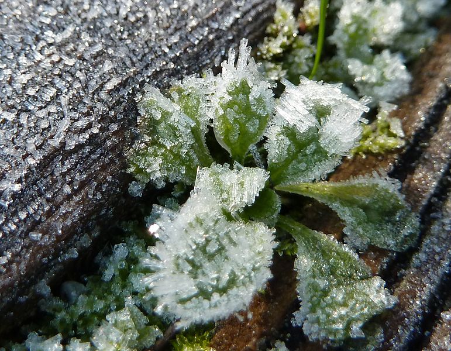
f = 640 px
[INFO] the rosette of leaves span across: 4 cm
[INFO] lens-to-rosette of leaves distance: 9 cm
